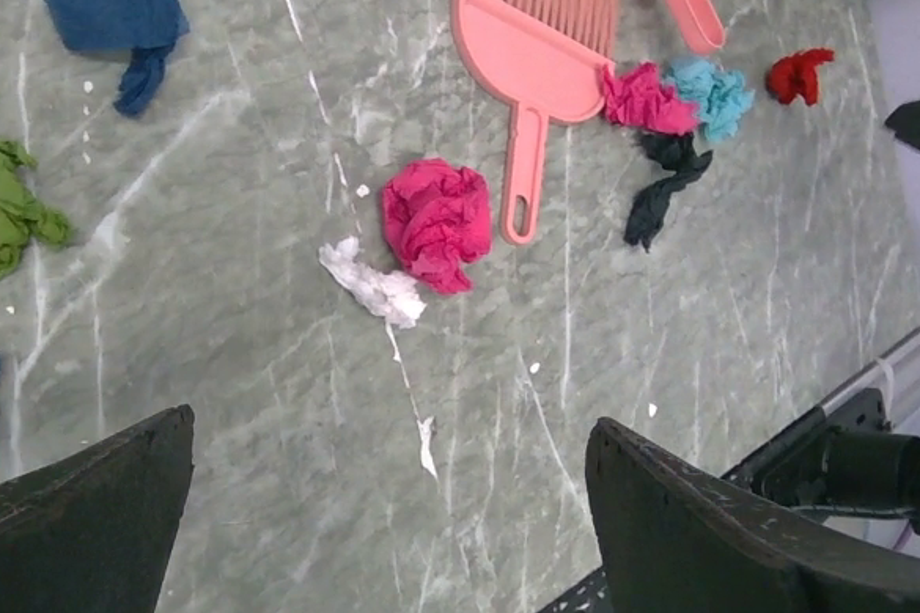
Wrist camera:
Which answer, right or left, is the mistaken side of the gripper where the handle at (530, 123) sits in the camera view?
left

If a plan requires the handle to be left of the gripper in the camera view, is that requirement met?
no

